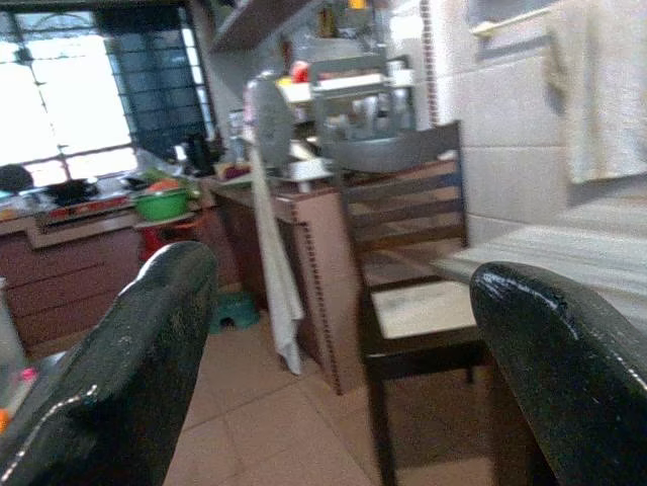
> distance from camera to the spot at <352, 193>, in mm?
1138 mm
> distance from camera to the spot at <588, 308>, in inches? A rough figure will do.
3 in
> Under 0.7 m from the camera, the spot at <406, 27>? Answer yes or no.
no
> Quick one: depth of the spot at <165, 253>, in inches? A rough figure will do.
4 in
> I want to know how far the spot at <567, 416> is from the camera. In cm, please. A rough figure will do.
7 cm
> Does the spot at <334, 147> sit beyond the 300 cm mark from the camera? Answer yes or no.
no
